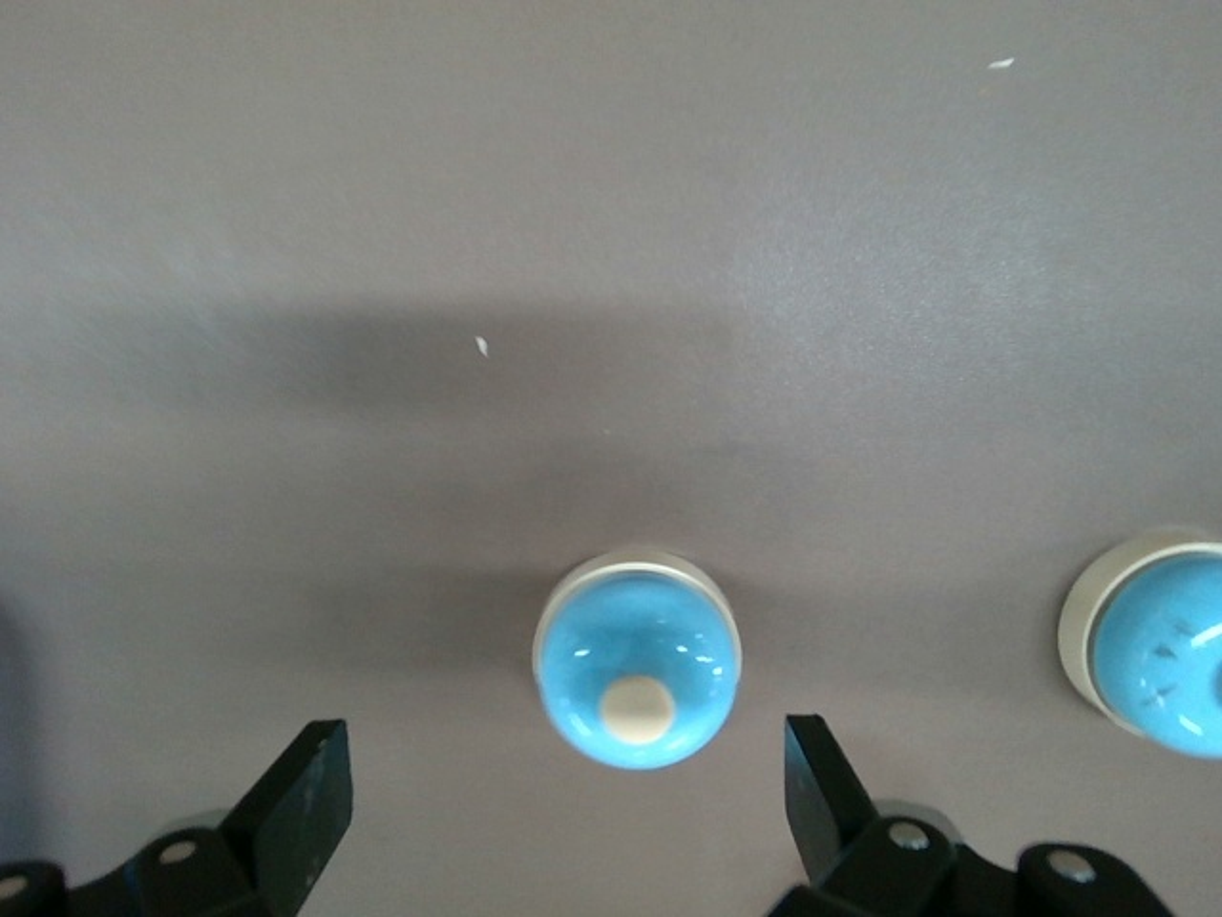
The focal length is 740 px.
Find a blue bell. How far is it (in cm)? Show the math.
Location: (634, 660)
Edges: (606, 554), (669, 764)
Size in the image = √((669 − 606)² + (764 − 554)²) = 219 px
True size ≈ 6.3 cm
Depth = focal length × true size / size in the image = 740 × 6.3 / 219 = 21.3 cm
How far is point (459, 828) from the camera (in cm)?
25.2
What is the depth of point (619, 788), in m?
0.25
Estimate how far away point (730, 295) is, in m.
0.22
